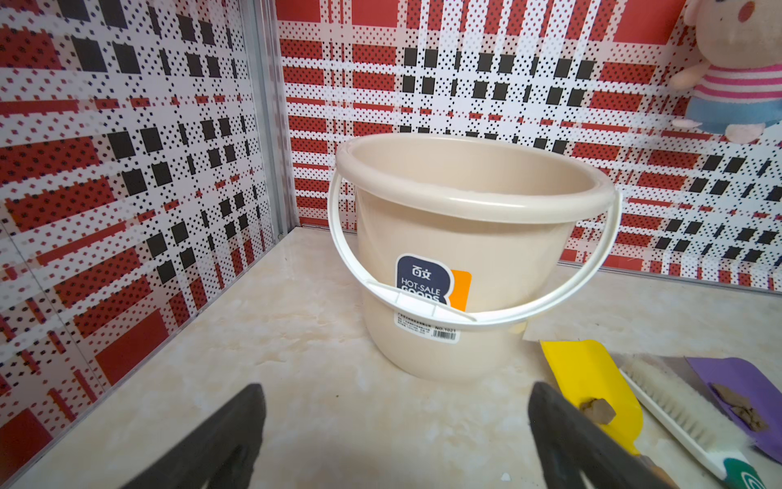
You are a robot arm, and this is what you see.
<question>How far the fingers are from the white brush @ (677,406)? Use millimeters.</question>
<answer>296 mm</answer>
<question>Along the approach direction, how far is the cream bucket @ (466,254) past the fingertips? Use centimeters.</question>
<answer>8.5 cm</answer>
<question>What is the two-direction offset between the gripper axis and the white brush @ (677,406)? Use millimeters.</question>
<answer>Right 246 mm, then down 139 mm</answer>
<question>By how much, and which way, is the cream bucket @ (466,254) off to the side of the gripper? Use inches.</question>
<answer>Right 1.7 in</answer>
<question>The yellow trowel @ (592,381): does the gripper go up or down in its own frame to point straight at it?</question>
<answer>Down</answer>
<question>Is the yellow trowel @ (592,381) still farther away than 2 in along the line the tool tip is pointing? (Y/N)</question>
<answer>Y</answer>
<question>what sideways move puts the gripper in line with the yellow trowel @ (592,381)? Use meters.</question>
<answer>Right 0.189 m</answer>
